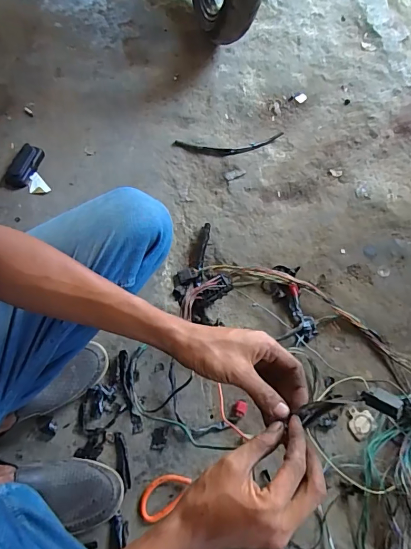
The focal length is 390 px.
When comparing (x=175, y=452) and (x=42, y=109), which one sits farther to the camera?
(x=42, y=109)

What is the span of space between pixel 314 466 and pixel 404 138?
945 millimetres

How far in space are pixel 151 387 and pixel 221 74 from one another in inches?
32.83

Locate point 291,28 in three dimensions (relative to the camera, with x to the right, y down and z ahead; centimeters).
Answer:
(25.0, -72.7, 113.7)

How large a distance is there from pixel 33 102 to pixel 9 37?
0.850ft

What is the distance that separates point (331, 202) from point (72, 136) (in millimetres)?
634

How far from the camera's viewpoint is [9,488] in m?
0.555

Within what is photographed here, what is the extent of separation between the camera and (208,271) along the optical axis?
845 mm

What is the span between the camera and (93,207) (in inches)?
19.28

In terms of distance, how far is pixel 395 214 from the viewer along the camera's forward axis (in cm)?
95.4

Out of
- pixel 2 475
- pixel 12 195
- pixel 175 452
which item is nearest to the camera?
pixel 2 475

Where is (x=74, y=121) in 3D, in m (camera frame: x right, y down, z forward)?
(-0.319, -0.372, 0.919)

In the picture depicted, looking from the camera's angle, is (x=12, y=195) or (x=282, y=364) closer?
(x=282, y=364)

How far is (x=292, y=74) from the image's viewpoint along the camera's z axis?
1090mm

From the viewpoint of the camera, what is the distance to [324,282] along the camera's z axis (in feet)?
2.863

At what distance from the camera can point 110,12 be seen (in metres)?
1.073

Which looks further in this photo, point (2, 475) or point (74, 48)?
point (74, 48)

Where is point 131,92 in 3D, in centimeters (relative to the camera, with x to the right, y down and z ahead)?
(-18.9, -46.8, 97.4)

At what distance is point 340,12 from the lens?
1.180 metres

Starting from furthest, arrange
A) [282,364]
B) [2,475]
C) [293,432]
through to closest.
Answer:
[2,475] → [282,364] → [293,432]

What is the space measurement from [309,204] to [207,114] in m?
0.349

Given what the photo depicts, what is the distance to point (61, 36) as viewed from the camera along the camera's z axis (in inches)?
40.57

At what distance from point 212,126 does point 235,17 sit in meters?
0.244
